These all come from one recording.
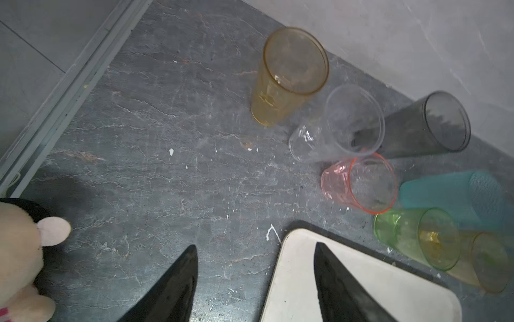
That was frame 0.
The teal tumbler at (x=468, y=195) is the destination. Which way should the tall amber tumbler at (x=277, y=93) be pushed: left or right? Right
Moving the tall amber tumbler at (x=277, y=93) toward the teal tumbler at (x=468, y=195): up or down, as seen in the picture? Down
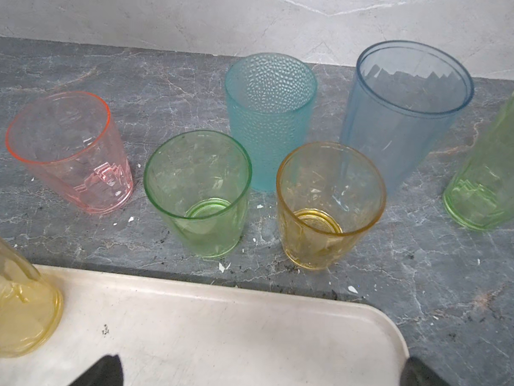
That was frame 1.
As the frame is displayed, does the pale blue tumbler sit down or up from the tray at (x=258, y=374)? Up
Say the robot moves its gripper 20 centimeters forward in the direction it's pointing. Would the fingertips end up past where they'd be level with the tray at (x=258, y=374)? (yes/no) Yes
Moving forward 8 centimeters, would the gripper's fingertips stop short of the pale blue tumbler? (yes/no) Yes
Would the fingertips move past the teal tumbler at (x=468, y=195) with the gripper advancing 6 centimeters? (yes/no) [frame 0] No
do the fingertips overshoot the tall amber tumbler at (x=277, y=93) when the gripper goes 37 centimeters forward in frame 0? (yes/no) Yes
